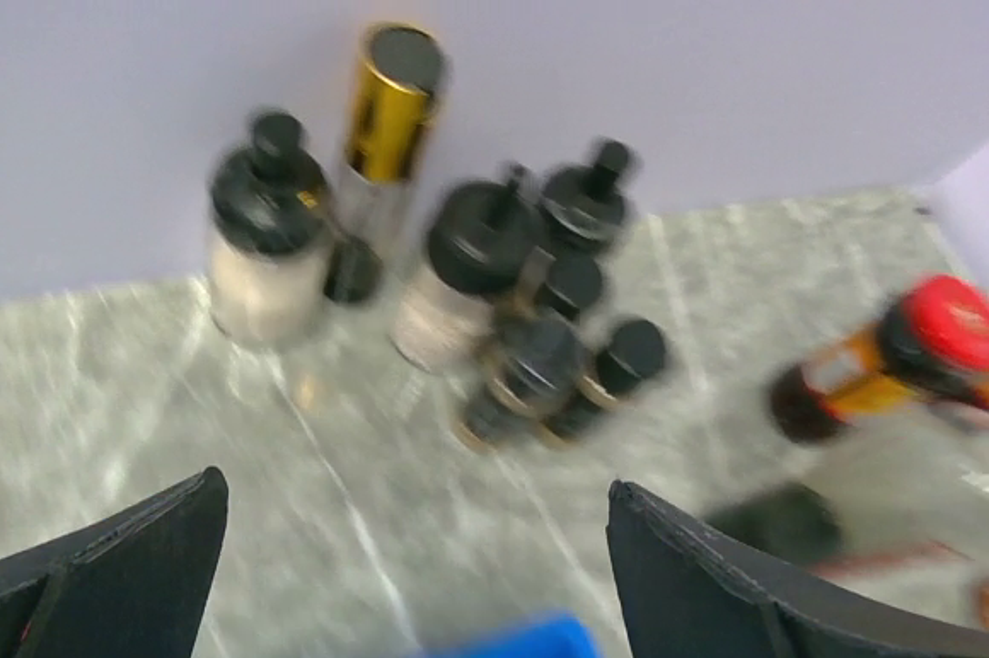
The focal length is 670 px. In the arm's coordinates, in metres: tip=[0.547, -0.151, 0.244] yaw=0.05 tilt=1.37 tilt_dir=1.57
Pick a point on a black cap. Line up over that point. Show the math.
Black cap: pixel (483, 237)
Spot straight below the gripper: (313, 642)
Gap right in the picture ≈ 0.055 m
Gap up in the picture ≈ 0.185 m
Picture right, in the arm's axes = (cos(yaw), sin(yaw)) = (cos(0.05), sin(0.05)) = (0.999, 0.050)
Picture up, in the arm's axes = (-sin(yaw), cos(yaw)) = (-0.050, 0.999)
Move = gap right × picture right + gap up × picture up = 0.055 × (0.999, 0.050) + 0.185 × (-0.050, 0.999) = (0.046, 0.188) m
Goal = tip + move = (0.547, -0.151) + (0.046, 0.188) = (0.593, 0.037) m
Distance to move = √(0.046² + 0.188²) = 0.194 m
Already lined up (within 0.02 m)? 0.194 ≥ 0.02, so no
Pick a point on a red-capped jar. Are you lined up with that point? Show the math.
Red-capped jar: pixel (926, 348)
Spot straight below the gripper: (313, 642)
Gap right in the picture ≈ 0.323 m
Gap up in the picture ≈ 0.162 m
Picture right, in the arm's axes = (cos(yaw), sin(yaw)) = (cos(0.05), sin(0.05)) = (0.999, 0.050)
Picture up, in the arm's axes = (-sin(yaw), cos(yaw)) = (-0.050, 0.999)
Move = gap right × picture right + gap up × picture up = 0.323 × (0.999, 0.050) + 0.162 × (-0.050, 0.999) = (0.315, 0.178) m
Goal = tip + move = (0.547, -0.151) + (0.315, 0.178) = (0.862, 0.027) m
Distance to move = √(0.315² + 0.178²) = 0.362 m
Lined up (within 0.02 m)? 0.362 ≥ 0.02, so no
